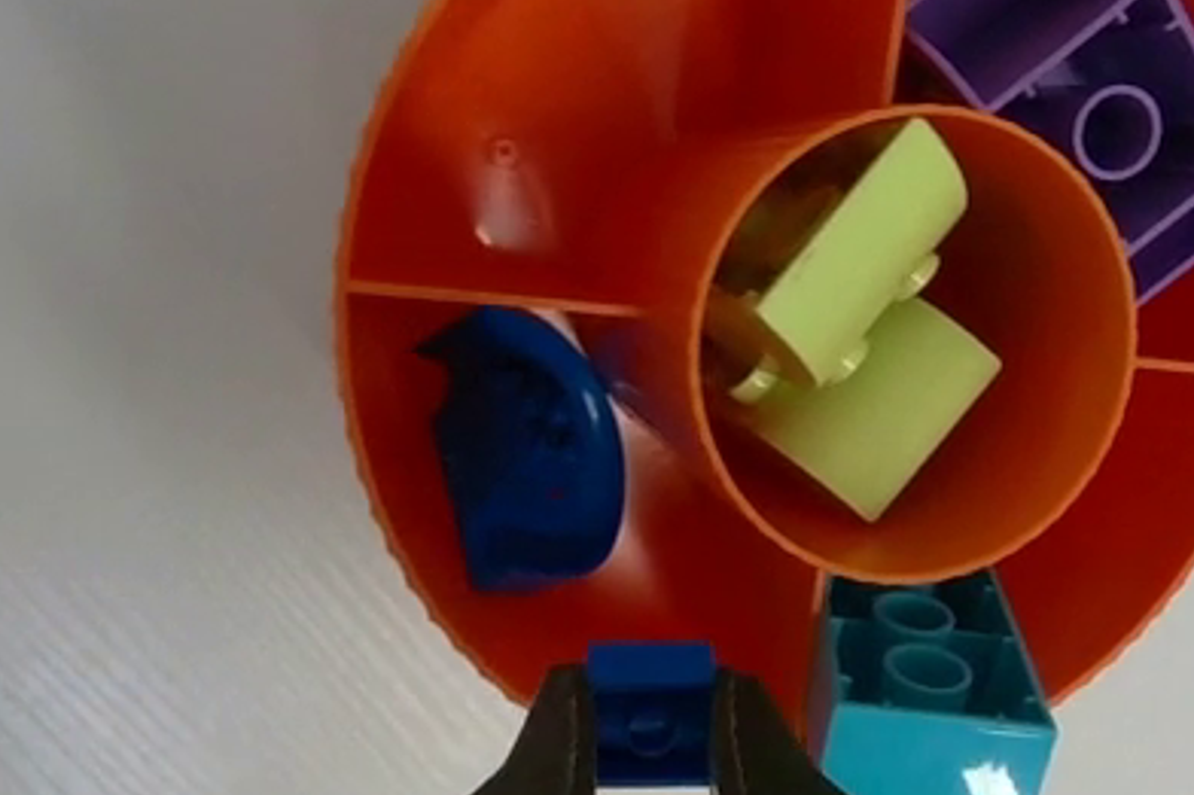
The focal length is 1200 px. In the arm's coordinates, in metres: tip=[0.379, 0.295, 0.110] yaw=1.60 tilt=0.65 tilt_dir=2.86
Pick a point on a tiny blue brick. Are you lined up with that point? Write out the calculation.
Tiny blue brick: pixel (650, 683)
Where the gripper would land if it went straight down: (660, 688)
Error right in the image ~ -0.003 m
Error up in the image ~ 0.004 m
Image right, in the arm's axes = (cos(yaw), sin(yaw)) = (cos(1.60), sin(1.60)) = (-0.029, 1.000)
Image up, in the arm's axes = (-sin(yaw), cos(yaw)) = (-1.000, -0.029)
Move = error right * image right + error up * image up = -0.003 * (-0.029, 1.000) + 0.004 * (-1.000, -0.029) = (-0.004, -0.003) m
New position = tip + move = (0.379, 0.295) + (-0.004, -0.003) = (0.375, 0.292) m
Length of the move = sqrt((-0.004)**2 + (-0.003)**2) = 0.005 m
Lined up (within 0.02 m)? 0.005 < 0.02, so yes
